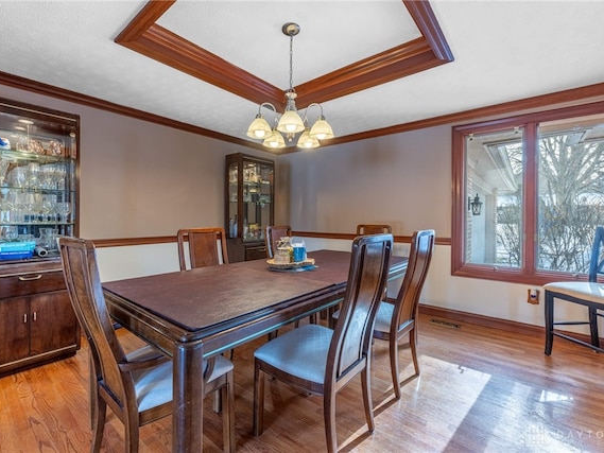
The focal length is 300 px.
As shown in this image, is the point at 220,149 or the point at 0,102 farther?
the point at 220,149

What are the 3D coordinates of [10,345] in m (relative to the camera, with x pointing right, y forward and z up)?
(-2.07, 2.10, -0.84)

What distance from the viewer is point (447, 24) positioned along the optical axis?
179 centimetres

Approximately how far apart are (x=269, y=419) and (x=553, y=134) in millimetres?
3484

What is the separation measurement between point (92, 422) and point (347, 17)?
266cm

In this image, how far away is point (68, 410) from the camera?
176 centimetres

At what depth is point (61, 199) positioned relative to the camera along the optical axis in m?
2.51

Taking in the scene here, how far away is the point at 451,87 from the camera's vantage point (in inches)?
103

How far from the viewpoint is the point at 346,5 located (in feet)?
5.57

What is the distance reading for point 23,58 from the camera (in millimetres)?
2103

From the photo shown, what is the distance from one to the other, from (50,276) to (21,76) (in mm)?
1612

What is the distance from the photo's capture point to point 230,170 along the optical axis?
13.4 ft

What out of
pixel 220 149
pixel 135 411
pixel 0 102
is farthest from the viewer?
pixel 220 149

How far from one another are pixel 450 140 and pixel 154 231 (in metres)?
3.48

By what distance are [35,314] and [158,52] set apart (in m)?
2.10

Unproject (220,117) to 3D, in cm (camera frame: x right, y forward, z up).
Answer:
(-91, 332, 121)

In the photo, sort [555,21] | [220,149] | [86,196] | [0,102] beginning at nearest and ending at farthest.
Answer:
[555,21], [0,102], [86,196], [220,149]

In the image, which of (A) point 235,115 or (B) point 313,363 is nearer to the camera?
(B) point 313,363

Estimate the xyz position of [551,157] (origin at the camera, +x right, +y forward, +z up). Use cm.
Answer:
(240, 293, 66)

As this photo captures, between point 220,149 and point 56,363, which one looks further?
point 220,149

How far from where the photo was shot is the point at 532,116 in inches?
115

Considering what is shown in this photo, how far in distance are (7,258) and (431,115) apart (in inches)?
158

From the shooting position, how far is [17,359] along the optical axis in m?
2.13
